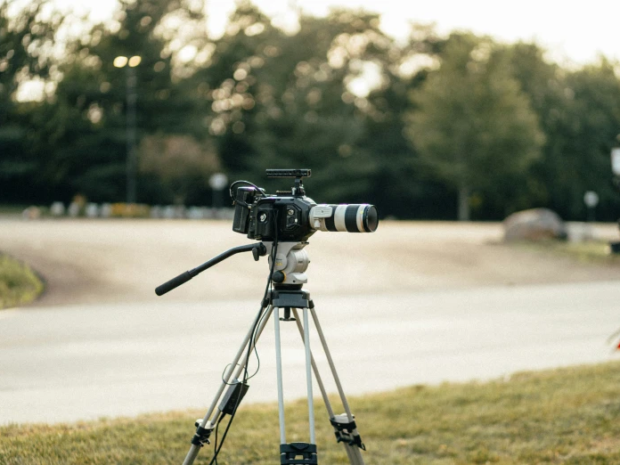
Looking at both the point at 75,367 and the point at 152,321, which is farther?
the point at 152,321

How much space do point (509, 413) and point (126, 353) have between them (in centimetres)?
466

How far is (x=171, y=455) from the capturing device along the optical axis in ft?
15.4

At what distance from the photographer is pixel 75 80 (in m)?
43.6

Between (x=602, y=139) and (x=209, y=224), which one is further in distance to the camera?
(x=602, y=139)

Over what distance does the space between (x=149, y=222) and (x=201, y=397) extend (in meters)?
24.5

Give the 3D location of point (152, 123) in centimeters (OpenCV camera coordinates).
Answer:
(-887, -616, 4702)

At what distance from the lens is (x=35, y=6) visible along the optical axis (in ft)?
60.2

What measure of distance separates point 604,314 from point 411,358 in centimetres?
525

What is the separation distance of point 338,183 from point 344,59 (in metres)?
10.6

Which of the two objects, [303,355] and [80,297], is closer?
[303,355]

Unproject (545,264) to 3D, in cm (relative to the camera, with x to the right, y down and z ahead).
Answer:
(631, 85, 2248)

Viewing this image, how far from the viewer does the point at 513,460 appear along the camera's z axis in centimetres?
488

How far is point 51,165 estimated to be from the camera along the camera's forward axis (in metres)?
44.4

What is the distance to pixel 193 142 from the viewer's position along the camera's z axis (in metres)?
45.1

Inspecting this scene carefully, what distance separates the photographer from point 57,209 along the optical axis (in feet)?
119

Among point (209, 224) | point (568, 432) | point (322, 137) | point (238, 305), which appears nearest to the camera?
point (568, 432)

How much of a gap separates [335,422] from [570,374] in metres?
4.53

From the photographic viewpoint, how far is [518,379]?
24.6 feet

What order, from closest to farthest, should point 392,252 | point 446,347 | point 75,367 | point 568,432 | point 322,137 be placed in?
point 568,432, point 75,367, point 446,347, point 392,252, point 322,137

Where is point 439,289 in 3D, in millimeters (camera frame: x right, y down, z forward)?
(2738, 1195, 17704)

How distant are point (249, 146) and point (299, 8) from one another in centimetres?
1103

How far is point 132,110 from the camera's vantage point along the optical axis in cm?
4588
